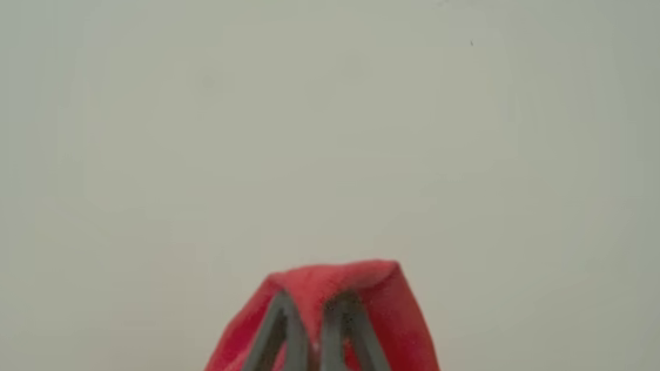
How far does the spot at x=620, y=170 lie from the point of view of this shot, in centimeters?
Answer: 34.9 cm
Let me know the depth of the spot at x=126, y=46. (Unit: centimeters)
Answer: 40.3 cm
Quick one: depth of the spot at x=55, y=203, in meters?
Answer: 0.423 m
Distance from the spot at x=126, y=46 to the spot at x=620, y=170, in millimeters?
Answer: 330 mm
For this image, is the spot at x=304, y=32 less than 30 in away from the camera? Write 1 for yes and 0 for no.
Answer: 1
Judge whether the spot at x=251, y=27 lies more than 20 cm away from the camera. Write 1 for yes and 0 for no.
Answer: 1
